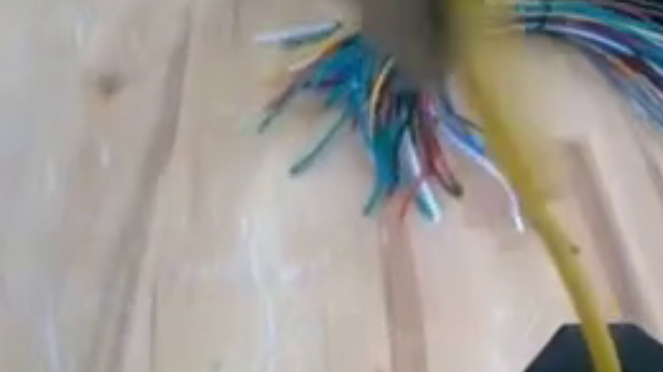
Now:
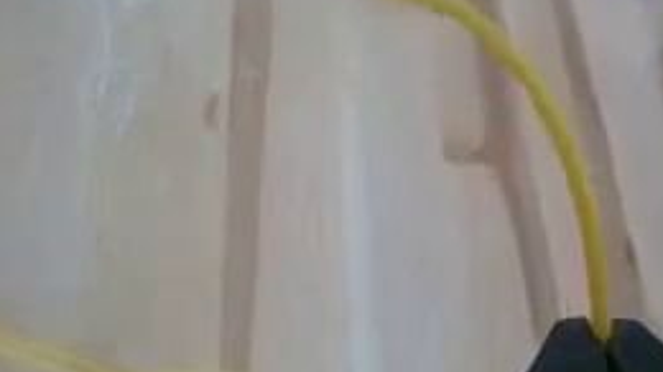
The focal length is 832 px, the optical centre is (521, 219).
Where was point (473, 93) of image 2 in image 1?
hidden
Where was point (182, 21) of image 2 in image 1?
[337, 295]
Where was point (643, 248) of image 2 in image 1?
out of view
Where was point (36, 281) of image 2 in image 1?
out of view
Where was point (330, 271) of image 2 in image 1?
out of view
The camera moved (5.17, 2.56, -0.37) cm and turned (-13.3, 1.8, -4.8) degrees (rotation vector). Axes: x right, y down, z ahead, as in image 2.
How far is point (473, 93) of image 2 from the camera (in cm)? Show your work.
In image 1: hidden, so can't triangulate
Depth by eye ≈ 37.2 cm
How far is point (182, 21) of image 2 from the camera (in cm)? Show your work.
In image 1: (337, 295)
Lens distortion: small
Without the rotation = (337, 295) rotated by (13.3, -1.8, 4.8) degrees = (310, 84)
Disparity in x = 310 − 182 = 128 px
Pixels from centre = 310 − 521 = -211 px
Depth = (focal length × move right − pixels from centre × move ahead) / disparity = (832 × 5.17 − (-211) × (-0.37)) / 128 = (4301.44 − 78.07) / 128 = 4223.37 / 128 = 33.0 cm
